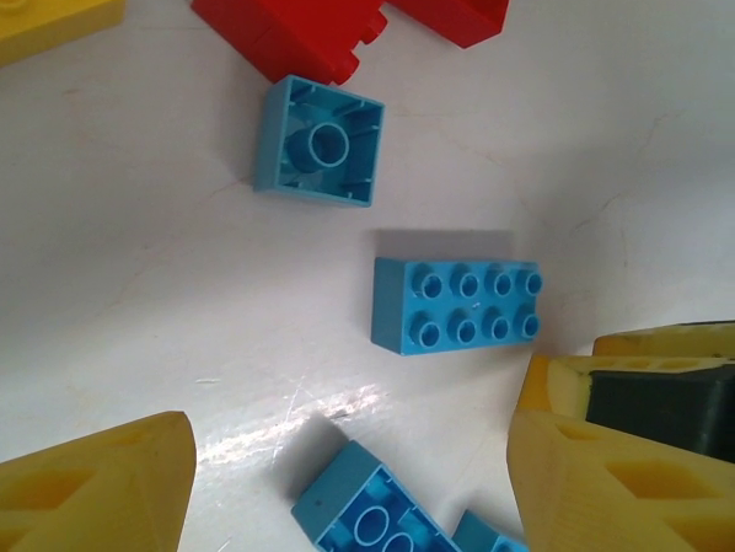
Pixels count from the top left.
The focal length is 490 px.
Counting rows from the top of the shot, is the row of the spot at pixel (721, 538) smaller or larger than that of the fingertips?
larger
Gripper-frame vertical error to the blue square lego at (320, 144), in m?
up by 0.039m
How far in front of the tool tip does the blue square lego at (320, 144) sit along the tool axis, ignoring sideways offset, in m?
0.076m
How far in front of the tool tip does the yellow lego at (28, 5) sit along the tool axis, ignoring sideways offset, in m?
0.049m
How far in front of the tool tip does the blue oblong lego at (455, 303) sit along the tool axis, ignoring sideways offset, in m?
0.076m
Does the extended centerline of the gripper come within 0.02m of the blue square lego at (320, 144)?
nope
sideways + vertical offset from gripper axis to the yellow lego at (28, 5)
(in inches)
left by 2.8in, up by 3.0in
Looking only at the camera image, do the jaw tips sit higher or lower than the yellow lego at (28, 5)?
lower
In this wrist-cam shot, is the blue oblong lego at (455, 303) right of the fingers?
yep
